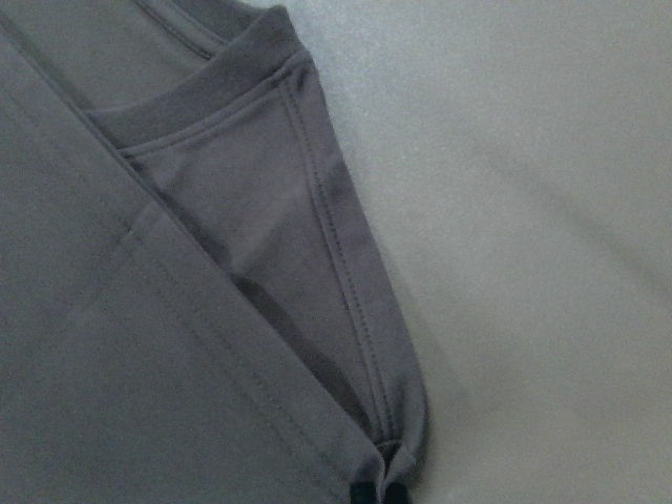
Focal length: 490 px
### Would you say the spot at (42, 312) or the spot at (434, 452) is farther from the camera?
Looks like the spot at (42, 312).

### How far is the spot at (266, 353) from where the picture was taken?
It's roughly 16.4 centimeters from the lens.

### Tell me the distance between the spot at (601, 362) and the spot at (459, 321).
The distance is about 4.3 centimeters.

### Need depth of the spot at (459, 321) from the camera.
It's roughly 15.5 centimeters from the lens.

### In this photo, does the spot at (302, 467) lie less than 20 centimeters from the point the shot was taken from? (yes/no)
Yes

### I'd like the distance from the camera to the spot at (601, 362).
14.7 centimeters.

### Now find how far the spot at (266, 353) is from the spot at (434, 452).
Roughly 6.3 centimeters in a straight line.

